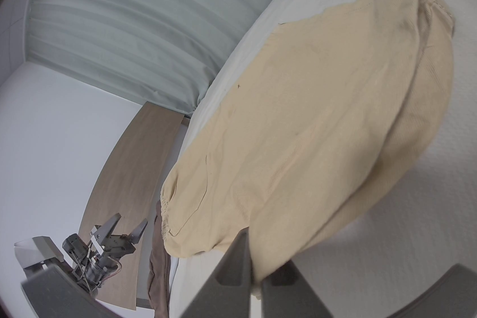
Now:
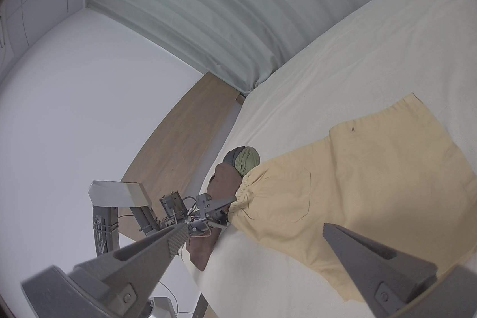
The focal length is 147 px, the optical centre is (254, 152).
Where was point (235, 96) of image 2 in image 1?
[180, 120]
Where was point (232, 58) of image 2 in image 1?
[166, 81]
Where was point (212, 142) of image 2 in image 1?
[162, 176]
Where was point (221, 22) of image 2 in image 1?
[146, 46]
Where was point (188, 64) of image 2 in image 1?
[125, 98]
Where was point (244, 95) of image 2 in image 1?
[189, 116]
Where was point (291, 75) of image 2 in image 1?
[221, 78]
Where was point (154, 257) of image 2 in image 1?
on the gripper
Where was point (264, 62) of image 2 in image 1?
[199, 76]
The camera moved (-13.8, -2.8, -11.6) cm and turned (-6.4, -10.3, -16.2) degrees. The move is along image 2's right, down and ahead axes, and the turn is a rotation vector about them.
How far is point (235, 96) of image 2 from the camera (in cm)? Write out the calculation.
Same point in image 1: (180, 120)
Lens distortion: too large to triangulate
Depth ~ 138.9 cm
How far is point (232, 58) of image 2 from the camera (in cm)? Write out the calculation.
Same point in image 1: (166, 81)
Lens distortion: too large to triangulate
Depth ~ 118.0 cm
